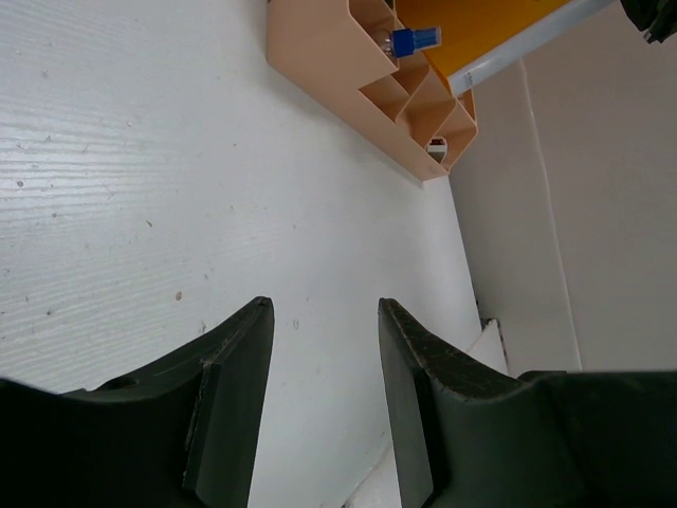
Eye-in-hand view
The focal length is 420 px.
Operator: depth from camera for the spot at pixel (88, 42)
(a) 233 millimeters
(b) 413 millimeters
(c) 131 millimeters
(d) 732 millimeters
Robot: a
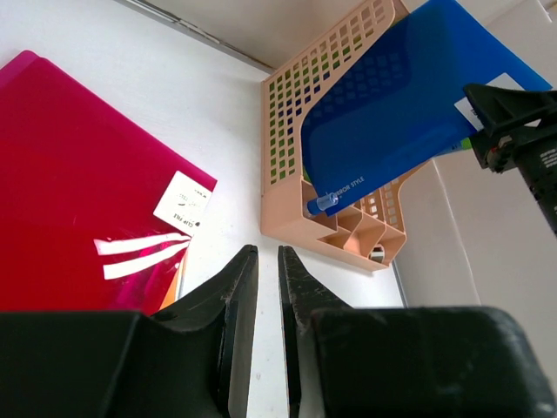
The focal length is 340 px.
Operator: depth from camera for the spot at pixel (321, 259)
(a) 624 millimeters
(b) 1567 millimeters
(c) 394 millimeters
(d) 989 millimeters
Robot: a
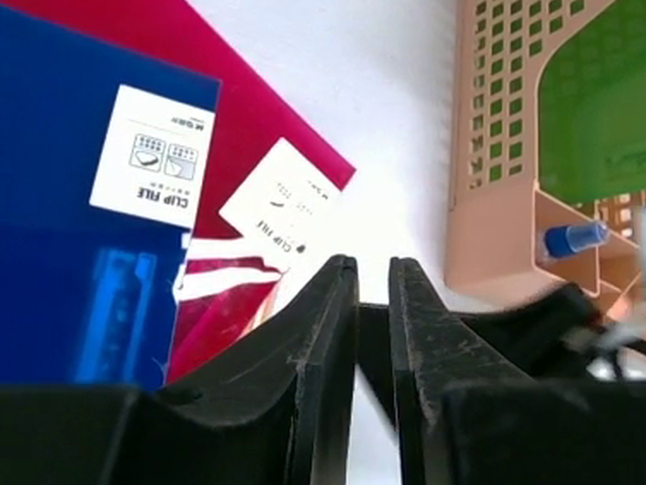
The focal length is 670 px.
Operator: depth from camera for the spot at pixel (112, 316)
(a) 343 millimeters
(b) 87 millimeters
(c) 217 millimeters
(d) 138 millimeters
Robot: a
